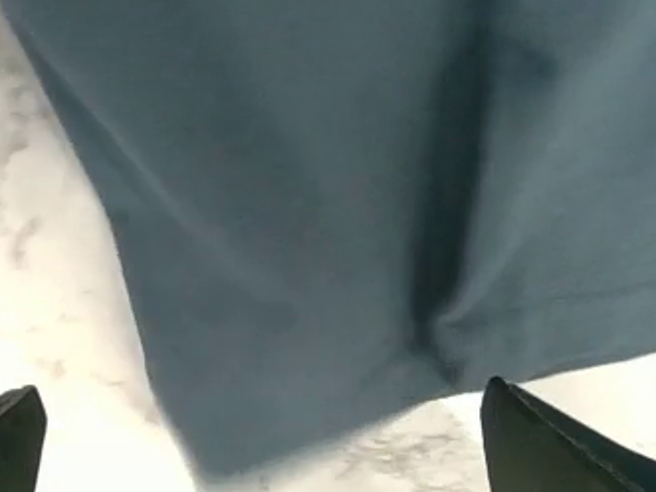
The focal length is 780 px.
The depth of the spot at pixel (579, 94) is 20.2 cm.
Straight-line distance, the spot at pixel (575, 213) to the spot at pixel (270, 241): 8.5 cm.
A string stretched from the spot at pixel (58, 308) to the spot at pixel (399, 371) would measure 10.6 cm.
